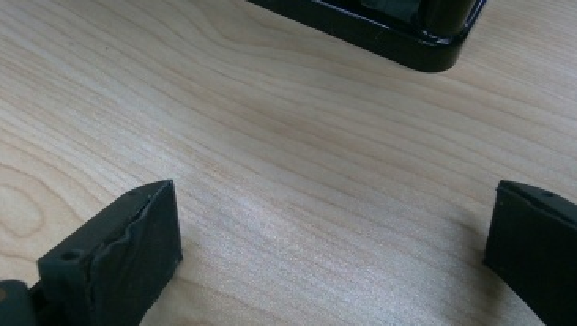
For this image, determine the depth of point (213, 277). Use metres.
About 0.094 metres.
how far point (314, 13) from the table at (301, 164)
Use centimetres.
About 6.6 centimetres.
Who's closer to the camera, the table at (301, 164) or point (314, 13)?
The table at (301, 164).
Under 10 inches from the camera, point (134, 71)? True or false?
True.
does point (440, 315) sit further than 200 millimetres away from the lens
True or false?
False.
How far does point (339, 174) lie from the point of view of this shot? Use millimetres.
About 109 millimetres.
